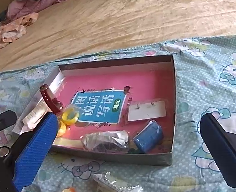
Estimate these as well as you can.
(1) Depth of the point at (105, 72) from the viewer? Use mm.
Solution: It's 423 mm away.
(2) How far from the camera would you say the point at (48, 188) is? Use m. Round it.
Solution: Roughly 0.25 m from the viewpoint.
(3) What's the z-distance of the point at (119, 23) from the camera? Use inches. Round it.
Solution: Estimated at 25 in.
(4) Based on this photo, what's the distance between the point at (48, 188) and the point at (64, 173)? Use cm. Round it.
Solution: About 4 cm.
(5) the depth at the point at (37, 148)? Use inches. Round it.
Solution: Maybe 3 in.
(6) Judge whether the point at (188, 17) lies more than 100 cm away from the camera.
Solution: No
